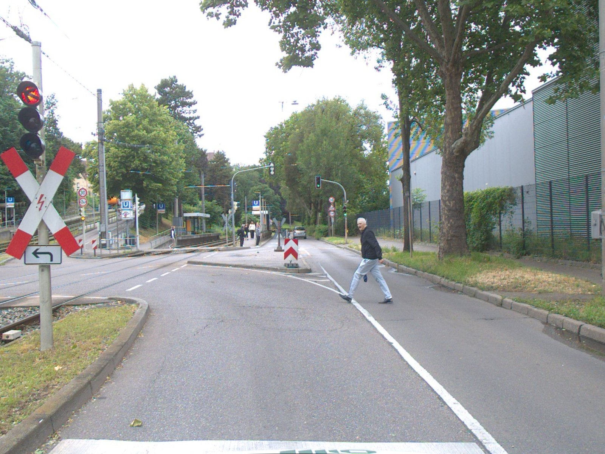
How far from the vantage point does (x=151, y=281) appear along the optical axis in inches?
696

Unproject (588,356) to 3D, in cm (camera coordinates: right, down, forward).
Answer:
(359, 155, 771)

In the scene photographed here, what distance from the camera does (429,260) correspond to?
2244cm

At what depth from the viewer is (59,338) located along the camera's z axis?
775cm

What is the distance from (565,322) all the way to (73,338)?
7.49m

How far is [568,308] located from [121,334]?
720 cm

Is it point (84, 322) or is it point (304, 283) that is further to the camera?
point (304, 283)

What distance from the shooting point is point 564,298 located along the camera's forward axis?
11993mm

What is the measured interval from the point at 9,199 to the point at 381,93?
1984 inches

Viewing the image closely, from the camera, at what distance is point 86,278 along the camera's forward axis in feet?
66.2

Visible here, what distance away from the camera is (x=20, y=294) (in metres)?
14.9

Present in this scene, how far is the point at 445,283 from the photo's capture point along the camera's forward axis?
17.2 metres

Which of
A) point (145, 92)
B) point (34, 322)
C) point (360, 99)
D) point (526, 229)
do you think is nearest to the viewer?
point (34, 322)

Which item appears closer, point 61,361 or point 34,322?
point 61,361

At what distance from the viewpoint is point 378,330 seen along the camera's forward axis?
30.3 feet

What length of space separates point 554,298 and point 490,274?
141 inches

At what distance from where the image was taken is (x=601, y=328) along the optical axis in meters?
8.86

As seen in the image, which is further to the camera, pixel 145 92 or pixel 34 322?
pixel 145 92

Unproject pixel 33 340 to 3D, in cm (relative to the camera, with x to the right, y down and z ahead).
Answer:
(-362, 145, 818)

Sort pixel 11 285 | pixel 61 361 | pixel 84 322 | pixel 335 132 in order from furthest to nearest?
1. pixel 335 132
2. pixel 11 285
3. pixel 84 322
4. pixel 61 361

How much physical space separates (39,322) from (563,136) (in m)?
22.7

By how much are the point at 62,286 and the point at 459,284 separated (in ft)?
35.4

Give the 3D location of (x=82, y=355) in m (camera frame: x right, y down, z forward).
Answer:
(-2.45, 1.36, 6.77)
